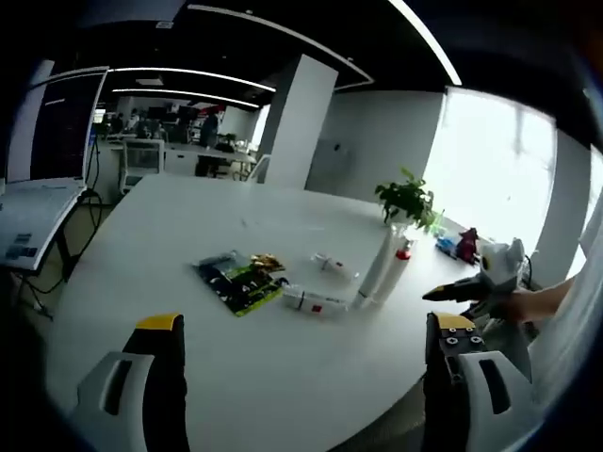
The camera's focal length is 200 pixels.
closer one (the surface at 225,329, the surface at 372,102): surface at 225,329
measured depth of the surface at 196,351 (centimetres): 19.3
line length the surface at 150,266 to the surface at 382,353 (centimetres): 45.2
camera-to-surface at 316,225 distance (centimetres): 76.0
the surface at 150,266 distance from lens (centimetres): 29.2
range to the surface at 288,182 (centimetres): 314.7
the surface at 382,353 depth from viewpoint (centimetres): 26.8
